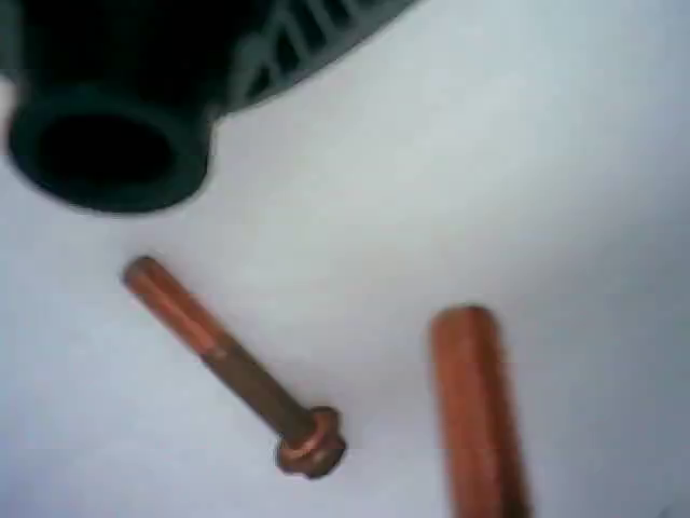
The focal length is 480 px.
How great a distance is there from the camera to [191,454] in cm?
20.6

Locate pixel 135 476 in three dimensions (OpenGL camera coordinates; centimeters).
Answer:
(-9.1, -8.9, -20.1)

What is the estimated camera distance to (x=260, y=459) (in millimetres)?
205

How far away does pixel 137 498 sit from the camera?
19.6 cm

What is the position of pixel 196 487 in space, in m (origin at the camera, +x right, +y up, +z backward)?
(-0.065, -0.092, -0.198)

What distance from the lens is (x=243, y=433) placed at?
21.1 cm

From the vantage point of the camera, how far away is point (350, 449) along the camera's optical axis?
0.678ft

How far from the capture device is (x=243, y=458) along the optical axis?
206 millimetres

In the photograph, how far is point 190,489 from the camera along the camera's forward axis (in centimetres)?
19.8

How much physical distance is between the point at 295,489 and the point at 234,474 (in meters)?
0.026

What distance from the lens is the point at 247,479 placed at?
20.0 centimetres

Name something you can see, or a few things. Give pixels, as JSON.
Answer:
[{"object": "black sleeve", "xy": [109, 151]}]

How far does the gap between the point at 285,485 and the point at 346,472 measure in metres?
0.026
